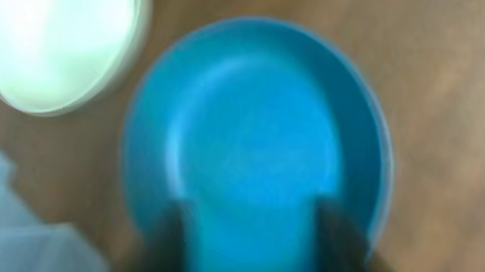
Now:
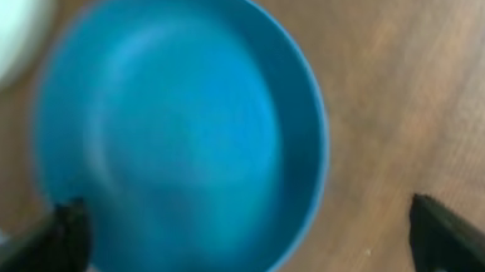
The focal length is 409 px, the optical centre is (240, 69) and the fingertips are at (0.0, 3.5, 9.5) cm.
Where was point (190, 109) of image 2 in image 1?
[259, 138]
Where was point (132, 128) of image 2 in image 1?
[205, 150]
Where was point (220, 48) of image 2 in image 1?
[292, 84]
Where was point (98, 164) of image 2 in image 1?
[175, 179]
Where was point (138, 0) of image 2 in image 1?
[226, 36]
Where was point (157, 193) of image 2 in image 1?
[225, 208]
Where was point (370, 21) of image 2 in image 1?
[433, 70]
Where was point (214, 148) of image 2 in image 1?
[278, 174]
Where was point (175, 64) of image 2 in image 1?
[249, 96]
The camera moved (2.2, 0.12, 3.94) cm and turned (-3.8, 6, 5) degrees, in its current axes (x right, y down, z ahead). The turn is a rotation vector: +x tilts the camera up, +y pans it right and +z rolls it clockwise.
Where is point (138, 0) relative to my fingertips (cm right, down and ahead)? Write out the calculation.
Same point in image 1: (226, 36)
Lens distortion: small
Corrected for the turn = (226, 36) rotated by (3.8, -6, -5) degrees = (178, 11)
Shift in x = 178 - 138 = 40 px
Pixels from centre = 178 - 240 = -62 px
Depth = (focal length × move right - pixels from centre × move ahead) / shift = (409 × 2.2 - (-62) × 3.94) / 40 = (899.8 - (-244.28)) / 40 = 1144.08 / 40 = 28.6 cm
Right of the camera = (x - centre x) × depth / focal length = (138 - 240) × 28.6 / 409 = -7.1 cm
Down from the camera = (y - centre y) × depth / focal length = (0 - 69) × 28.6 / 409 = -4.8 cm
Offset = (right, down, depth) - fingertips = (-7.1, -4.8, 28.6) - (0.0, 3.5, 9.5) = (-7.1, -8.3, 19.1) cm
Would closing now pinch that exact spot? no
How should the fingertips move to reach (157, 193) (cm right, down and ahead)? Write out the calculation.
Same point in image 1: (225, 208)
Lens distortion: small
Corrected for the turn = (225, 208) rotated by (3.8, -6, -5) degrees = (193, 182)
Shift in x = 193 - 157 = 36 px
Pixels from centre = 193 - 240 = -47 px
Depth = (focal length × move right - pixels from centre × move ahead) / shift = (409 × 2.2 - (-47) × 3.94) / 36 = (899.8 - (-185.18)) / 36 = 1084.98 / 36 = 30.1 cm
Right of the camera = (x - centre x) × depth / focal length = (157 - 240) × 30.1 / 409 = -6.1 cm
Down from the camera = (y - centre y) × depth / focal length = (193 - 69) × 30.1 / 409 = 9.1 cm
Offset = (right, down, depth) - fingertips = (-6.1, 9.1, 30.1) - (0.0, 3.5, 9.5) = (-6.1, 5.6, 20.6) cm
Would closing now pinch that exact spot? no
